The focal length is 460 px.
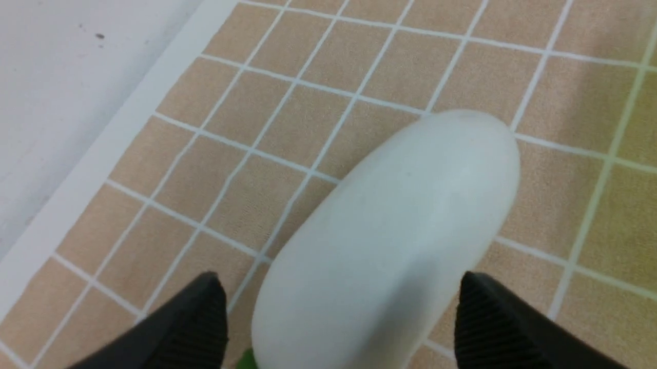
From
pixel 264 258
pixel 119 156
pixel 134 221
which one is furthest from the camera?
pixel 119 156

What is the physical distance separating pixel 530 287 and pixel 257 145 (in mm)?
155

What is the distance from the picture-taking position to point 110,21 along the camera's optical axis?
28.8 cm

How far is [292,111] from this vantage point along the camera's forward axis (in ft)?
0.86

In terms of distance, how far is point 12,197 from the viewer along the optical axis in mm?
272

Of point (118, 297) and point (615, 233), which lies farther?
point (118, 297)

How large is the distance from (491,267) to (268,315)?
3.56 inches

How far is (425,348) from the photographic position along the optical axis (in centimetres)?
17.8

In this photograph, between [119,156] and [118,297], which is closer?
[118,297]

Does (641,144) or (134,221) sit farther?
(134,221)

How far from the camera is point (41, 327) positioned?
0.24 m

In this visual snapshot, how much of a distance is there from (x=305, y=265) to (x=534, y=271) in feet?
0.29

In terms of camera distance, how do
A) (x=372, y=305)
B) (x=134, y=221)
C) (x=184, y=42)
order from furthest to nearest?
1. (x=184, y=42)
2. (x=134, y=221)
3. (x=372, y=305)

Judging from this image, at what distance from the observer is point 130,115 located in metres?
0.30

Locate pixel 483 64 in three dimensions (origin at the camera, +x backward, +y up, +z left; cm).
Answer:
(-23.7, 6.4, -7.8)

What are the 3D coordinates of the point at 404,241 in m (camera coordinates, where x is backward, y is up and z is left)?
(-0.156, -0.017, -0.025)

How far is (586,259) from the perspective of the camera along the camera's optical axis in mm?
176

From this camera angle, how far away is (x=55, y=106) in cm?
27.9

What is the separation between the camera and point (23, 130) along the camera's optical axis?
10.56 inches

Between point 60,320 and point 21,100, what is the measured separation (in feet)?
0.41

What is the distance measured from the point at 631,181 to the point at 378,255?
0.363 ft

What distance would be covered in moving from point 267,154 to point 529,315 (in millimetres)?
183

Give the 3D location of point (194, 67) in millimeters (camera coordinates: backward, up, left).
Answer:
(-307, 81, 90)
